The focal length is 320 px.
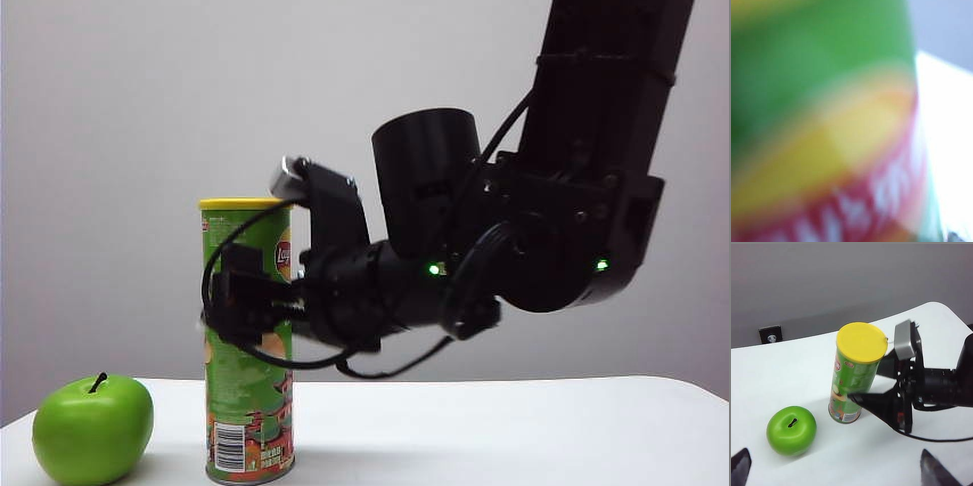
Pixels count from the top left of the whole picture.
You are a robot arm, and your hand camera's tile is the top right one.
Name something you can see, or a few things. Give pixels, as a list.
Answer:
- blurred can [797,122]

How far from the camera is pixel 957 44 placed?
79.8cm

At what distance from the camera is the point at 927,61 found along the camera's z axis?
0.38m

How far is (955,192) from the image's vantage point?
23.8cm

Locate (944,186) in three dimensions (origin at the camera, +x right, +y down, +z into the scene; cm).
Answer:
(6.9, 4.9, 24.4)

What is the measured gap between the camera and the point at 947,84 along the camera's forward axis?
338 millimetres

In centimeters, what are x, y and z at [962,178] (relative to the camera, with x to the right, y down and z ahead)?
(8.4, 4.4, 24.5)

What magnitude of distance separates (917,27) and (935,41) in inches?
2.56

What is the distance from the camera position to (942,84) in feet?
1.12

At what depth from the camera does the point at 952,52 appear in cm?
82.6

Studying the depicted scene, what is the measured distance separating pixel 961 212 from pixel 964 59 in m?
0.66

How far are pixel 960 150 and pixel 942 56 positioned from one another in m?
0.65

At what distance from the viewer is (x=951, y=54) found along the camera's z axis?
0.84m

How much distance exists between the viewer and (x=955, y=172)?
0.25 metres
